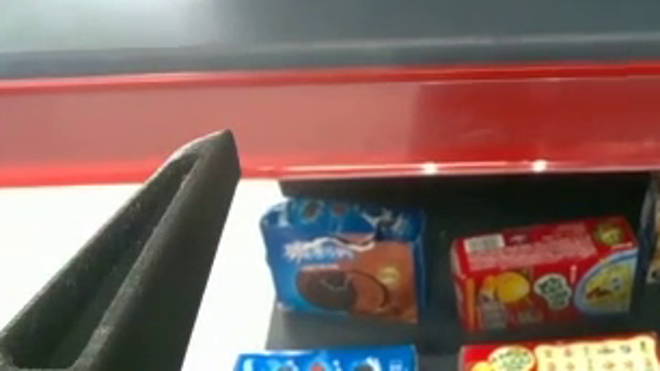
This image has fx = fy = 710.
Of the spot at pixel (80, 16) and the spot at pixel (391, 216), the more distant from the viewpoint is the spot at pixel (391, 216).
Taking depth into account, the spot at pixel (531, 147) and the spot at pixel (391, 216) are 334 millimetres apart.
The distance separating the spot at pixel (26, 184) and the spot at pixel (113, 98) is roughly 49 millimetres.
In camera coordinates, the spot at pixel (26, 184) has a depth of 278 millimetres.
